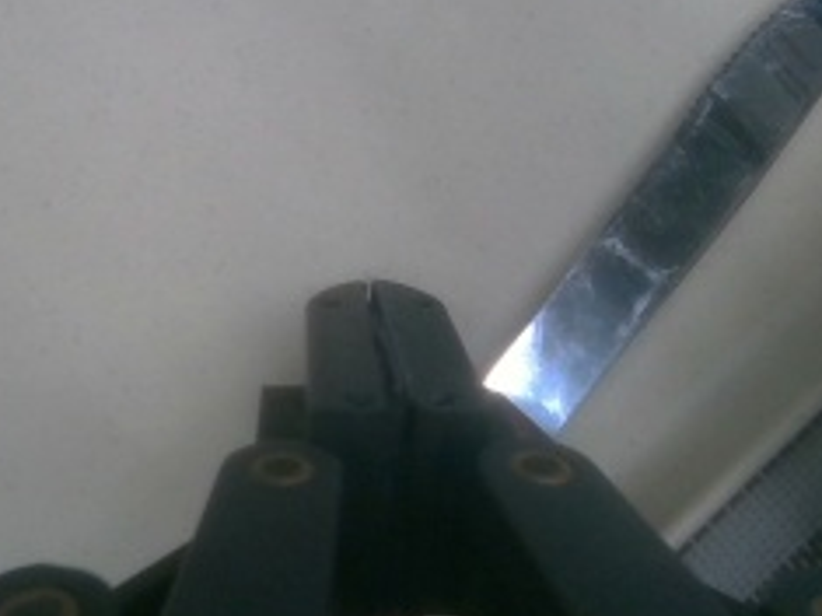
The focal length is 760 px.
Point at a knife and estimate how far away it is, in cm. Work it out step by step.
Location: (750, 106)
Edge pixels: (673, 135), (745, 191)
Span in pixels = sqrt((745 - 673)^2 + (191 - 135)^2) = 91 px
Actual span ≈ 1.5 cm
Distance = focal length * actual span / span in pixels = 760 * 1.5 / 91 = 12.5 cm
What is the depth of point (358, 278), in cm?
11.9
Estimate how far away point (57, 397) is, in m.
0.11
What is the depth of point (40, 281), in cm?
11.5
